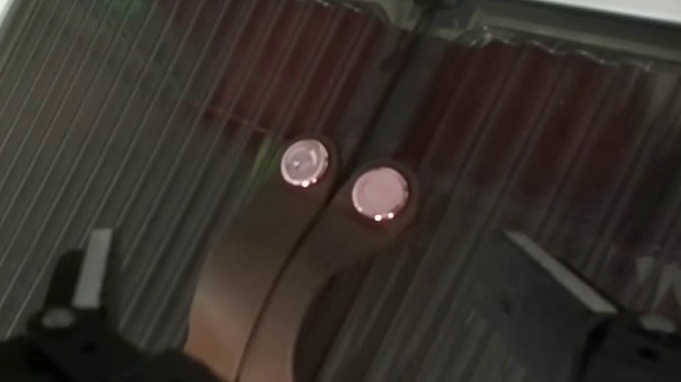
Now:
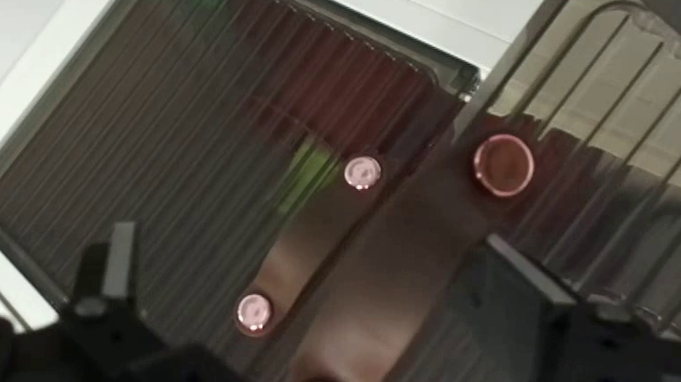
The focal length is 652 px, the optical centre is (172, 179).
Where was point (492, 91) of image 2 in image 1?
[458, 12]
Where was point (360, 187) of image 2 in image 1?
[305, 182]
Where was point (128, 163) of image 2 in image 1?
[31, 213]
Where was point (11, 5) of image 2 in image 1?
out of view
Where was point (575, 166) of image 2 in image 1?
[610, 89]
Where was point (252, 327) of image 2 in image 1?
out of view
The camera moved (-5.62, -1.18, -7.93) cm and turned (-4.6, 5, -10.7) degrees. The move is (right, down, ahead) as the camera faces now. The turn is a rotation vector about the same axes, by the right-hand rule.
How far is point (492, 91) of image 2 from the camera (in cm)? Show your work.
In image 1: (458, 12)
Lens distortion: small
With the camera's turn undone = (458, 12) rotated by (4.6, -5, 10.7) degrees = (428, 13)
Parallax in y = 13 - 91 = -78 px
Pixels from centre = 13 - 179 = -166 px
Depth = (focal length * move down - pixels from centre * move ahead) / parallax = (652 * (-1.18) - (-166) * (-7.93)) / (-78) = (-769.36 - 1316.38) / (-78) = -2085.74 / (-78) = 26.7 cm
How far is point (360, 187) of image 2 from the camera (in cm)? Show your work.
In image 1: (305, 182)
Lens distortion: small
With the camera's turn undone = (305, 182) rotated by (4.6, -5, 10.7) degrees = (249, 149)
Parallax in x = 249 - 360 = -111 px
Pixels from centre = 249 - 172 = 77 px
Depth = (focal length * move right - pixels from centre * move ahead) / parallax = (652 * (-5.62) - 77 * (-7.93)) / (-111) = (-3664.24 - (-610.61)) / (-111) = -3053.63 / (-111) = 27.5 cm
